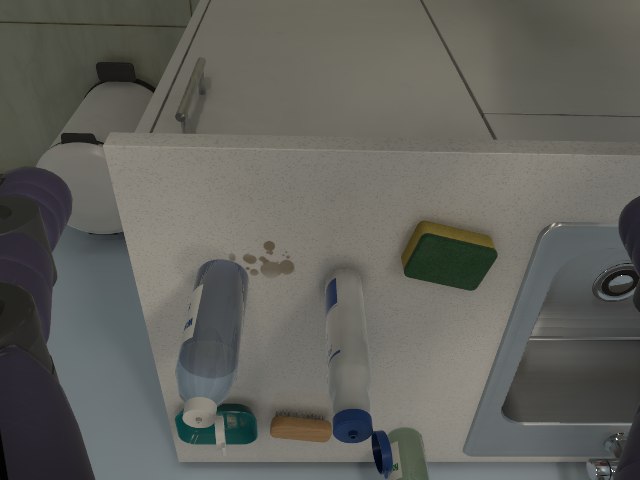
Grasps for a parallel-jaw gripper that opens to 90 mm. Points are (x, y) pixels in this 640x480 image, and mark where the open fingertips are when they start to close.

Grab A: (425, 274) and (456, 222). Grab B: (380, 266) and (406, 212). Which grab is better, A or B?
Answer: A

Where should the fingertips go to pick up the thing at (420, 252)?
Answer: [[399, 265], [445, 220]]

